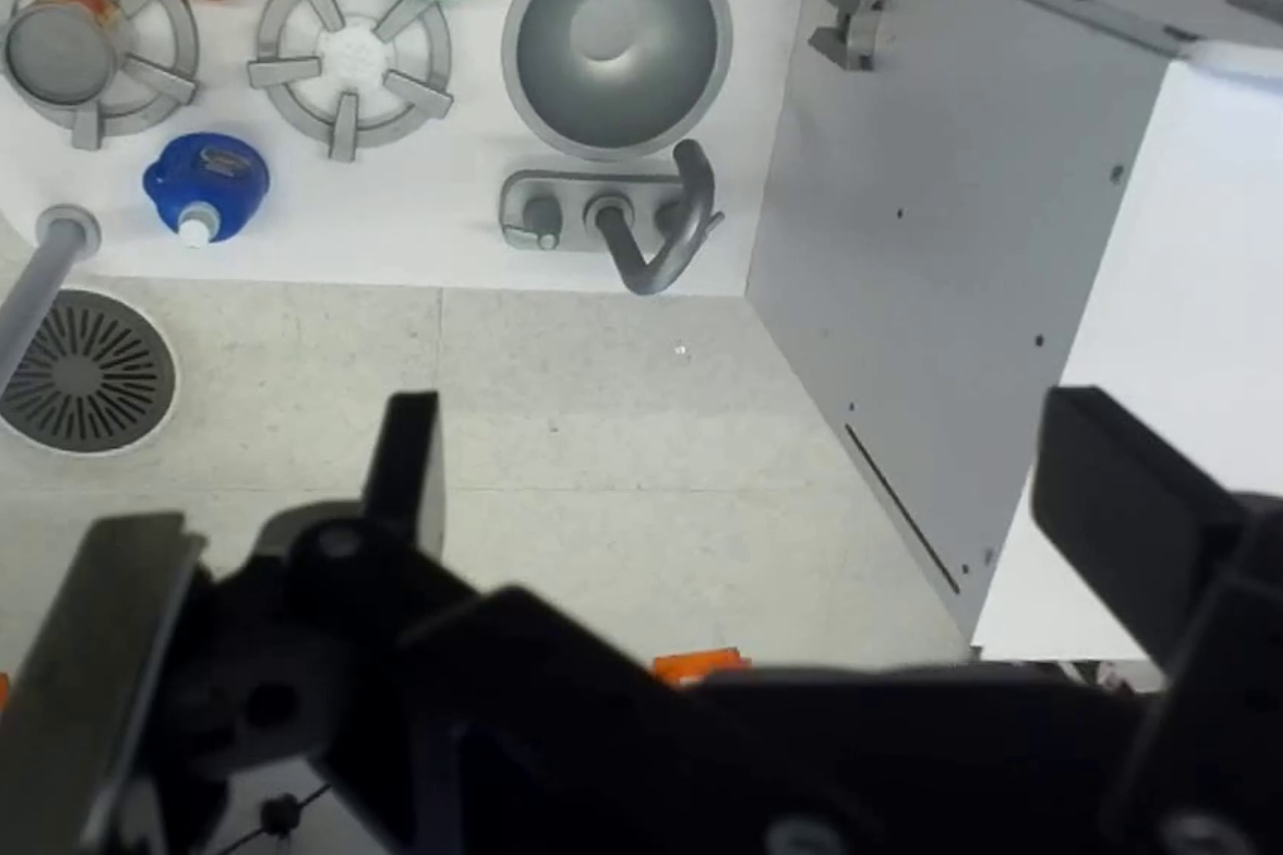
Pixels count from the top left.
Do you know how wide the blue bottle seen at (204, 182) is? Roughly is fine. approximately 3 in
